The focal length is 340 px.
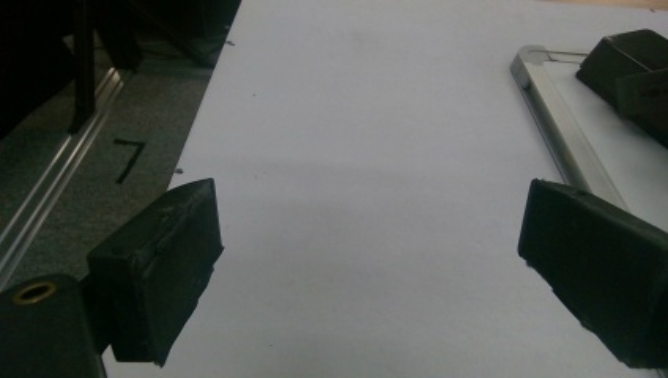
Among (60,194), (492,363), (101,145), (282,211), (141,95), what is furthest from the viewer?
(141,95)

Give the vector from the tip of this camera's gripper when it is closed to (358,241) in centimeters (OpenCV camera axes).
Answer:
(0.2, 2.3, 5.2)

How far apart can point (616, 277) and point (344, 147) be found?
0.480 feet

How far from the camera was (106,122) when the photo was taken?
1109mm

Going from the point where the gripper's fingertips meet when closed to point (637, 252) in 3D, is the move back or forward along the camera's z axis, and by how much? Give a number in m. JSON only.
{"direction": "back", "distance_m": 0.044}

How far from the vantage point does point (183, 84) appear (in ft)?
4.130

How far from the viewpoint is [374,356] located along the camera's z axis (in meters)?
0.133

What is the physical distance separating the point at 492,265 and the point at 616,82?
14.8 centimetres

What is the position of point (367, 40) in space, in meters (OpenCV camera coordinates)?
(0.027, -0.119, 0.273)

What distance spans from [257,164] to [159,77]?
1.304m

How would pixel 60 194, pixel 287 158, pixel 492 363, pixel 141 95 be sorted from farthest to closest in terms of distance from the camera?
pixel 141 95
pixel 60 194
pixel 287 158
pixel 492 363

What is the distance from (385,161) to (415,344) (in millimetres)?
98

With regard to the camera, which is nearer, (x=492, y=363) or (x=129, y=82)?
(x=492, y=363)

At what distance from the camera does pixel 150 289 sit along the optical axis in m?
0.060

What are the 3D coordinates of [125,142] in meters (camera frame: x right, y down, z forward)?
(-0.655, -0.147, 1.065)

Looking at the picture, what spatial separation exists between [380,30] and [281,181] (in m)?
0.177

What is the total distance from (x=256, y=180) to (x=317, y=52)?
5.02 inches

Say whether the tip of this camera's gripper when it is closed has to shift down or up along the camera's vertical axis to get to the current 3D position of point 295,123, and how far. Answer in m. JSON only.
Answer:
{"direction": "up", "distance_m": 0.042}

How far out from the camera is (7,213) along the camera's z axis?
88.3 centimetres

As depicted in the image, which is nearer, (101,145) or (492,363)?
(492,363)

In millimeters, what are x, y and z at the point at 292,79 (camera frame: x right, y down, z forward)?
(-29, -75, 234)

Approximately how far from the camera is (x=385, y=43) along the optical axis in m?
0.273

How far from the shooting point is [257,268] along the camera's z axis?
15.1cm

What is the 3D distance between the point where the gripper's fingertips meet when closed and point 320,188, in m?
0.071

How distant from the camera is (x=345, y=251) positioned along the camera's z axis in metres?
0.160

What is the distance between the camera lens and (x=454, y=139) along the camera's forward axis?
212mm

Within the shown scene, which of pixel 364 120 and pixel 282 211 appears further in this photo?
pixel 364 120
